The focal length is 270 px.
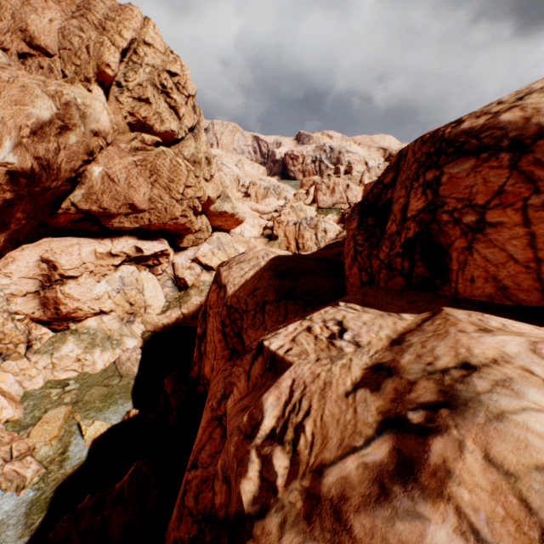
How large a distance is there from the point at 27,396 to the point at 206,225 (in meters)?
26.7

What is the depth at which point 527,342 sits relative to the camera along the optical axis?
4.85m

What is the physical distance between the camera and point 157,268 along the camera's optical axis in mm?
35719

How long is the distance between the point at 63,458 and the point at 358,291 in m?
22.4

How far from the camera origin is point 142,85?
1157 inches

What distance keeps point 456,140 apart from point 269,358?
8.65 meters

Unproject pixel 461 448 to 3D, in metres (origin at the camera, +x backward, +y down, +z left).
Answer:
(-3.47, 2.25, -2.43)

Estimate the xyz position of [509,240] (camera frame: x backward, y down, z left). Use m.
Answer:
(-6.70, -0.78, -5.85)

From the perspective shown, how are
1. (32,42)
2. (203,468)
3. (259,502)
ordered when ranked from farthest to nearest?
(32,42) > (203,468) > (259,502)

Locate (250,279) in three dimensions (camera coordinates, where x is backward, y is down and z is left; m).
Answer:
(-17.30, 0.46, 1.38)

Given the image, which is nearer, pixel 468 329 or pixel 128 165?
pixel 468 329

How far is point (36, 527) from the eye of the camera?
14047 millimetres

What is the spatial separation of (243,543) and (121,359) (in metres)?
27.9

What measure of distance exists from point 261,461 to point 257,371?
3.22 meters

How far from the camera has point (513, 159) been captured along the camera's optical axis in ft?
22.6

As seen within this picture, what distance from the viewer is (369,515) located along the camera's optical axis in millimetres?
3355

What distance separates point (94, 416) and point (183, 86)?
34730 mm

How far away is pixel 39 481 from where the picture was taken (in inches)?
666

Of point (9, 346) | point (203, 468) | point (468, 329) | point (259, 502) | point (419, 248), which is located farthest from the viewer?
point (9, 346)

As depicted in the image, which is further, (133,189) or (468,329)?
(133,189)

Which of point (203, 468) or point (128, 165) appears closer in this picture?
point (203, 468)

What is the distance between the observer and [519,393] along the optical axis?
3873mm

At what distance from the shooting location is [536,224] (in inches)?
245
